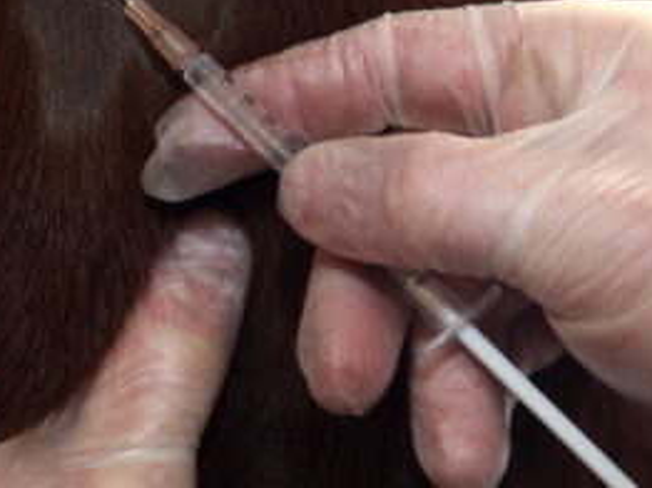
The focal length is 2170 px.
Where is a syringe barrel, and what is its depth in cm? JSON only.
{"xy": [242, 110], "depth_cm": 42.1}
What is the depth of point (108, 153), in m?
0.424
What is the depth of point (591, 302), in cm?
41.9
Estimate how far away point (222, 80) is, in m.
0.421
